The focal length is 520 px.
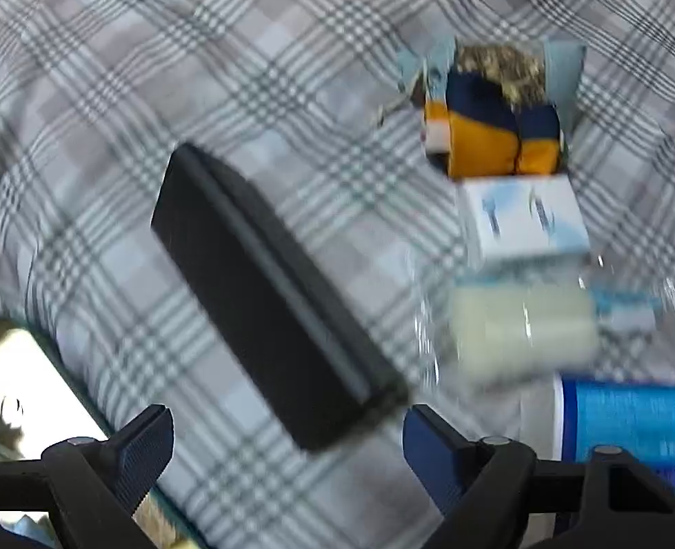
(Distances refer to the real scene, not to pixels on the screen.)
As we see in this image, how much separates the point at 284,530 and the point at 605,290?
0.733 feet

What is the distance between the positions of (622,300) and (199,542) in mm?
291

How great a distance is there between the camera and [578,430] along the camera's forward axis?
20.1 cm

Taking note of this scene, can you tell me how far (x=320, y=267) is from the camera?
0.294m

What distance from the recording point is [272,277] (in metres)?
0.228

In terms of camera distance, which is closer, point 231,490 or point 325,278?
point 231,490

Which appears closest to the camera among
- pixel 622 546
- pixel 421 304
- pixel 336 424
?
pixel 622 546

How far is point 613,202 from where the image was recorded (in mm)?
315

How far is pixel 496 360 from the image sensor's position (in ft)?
0.813

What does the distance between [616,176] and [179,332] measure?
1.018 feet

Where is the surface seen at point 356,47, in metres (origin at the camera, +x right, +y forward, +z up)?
(0.017, 0.358, 0.168)

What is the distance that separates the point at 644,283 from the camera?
291 millimetres

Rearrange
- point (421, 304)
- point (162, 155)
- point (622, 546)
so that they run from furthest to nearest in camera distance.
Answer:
point (162, 155)
point (421, 304)
point (622, 546)

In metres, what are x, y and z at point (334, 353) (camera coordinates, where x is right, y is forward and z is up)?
(-0.001, 0.216, -0.033)

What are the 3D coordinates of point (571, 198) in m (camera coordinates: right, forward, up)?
(0.140, 0.282, 0.045)

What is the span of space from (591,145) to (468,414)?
0.219 meters

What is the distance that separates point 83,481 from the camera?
3.02 inches

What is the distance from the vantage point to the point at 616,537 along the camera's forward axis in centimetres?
6.3

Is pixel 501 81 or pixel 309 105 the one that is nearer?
pixel 501 81

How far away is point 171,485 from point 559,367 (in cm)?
23.1

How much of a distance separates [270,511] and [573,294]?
0.652 ft

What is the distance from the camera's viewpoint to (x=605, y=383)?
8.28 inches

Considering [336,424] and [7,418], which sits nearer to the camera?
[336,424]
